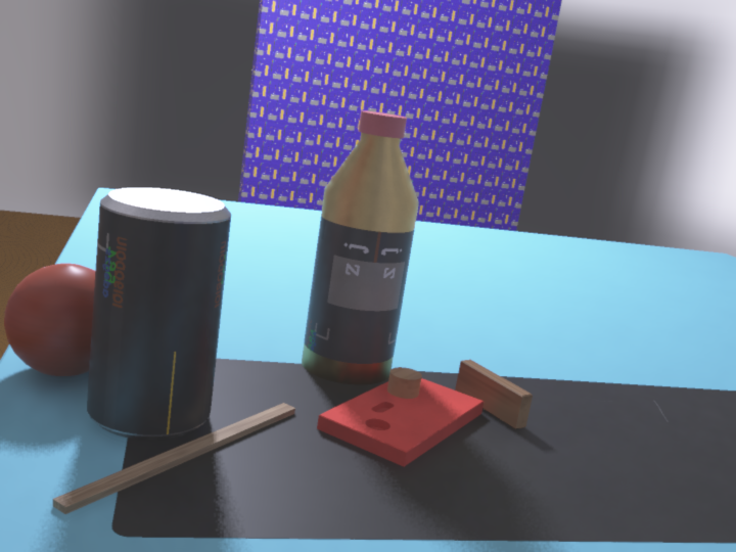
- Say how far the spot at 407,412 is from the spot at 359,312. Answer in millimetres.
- 76 mm
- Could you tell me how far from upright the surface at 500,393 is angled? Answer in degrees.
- 0 deg
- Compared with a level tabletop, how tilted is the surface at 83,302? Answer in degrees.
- 53 deg
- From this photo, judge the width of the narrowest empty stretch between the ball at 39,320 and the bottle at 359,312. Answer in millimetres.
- 121 mm
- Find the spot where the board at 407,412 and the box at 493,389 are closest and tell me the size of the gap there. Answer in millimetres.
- 6 mm
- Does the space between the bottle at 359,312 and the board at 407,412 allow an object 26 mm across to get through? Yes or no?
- no
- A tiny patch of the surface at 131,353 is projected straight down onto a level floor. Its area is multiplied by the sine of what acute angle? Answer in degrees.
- 0 deg
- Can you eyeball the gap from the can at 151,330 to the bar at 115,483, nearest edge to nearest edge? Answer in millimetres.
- 8 mm
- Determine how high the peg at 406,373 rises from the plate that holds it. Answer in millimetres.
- 13 mm
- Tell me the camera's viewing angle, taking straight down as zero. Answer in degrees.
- 76 deg
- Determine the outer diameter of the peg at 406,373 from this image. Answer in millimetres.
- 20 mm
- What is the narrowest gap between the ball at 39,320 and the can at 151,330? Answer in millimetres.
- 10 mm
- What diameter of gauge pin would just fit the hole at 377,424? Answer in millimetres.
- 15 mm
